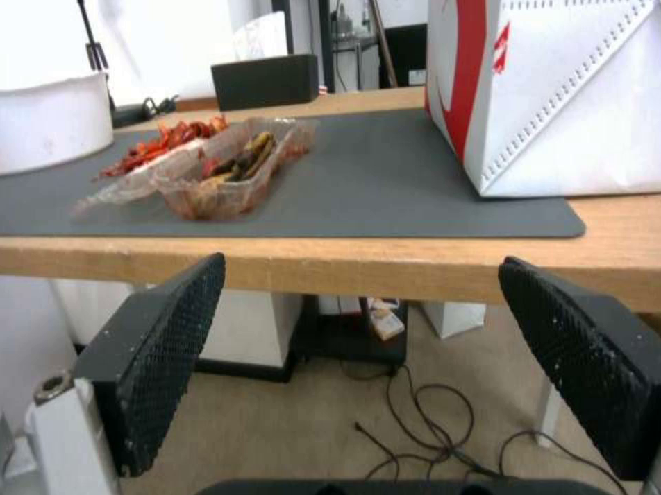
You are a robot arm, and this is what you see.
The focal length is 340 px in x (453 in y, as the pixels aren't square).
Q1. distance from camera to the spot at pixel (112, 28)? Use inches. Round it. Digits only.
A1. 36

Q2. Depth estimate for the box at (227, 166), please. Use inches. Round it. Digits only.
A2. 13

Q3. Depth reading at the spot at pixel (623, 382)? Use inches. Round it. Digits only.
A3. 3

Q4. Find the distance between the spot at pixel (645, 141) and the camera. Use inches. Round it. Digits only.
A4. 9

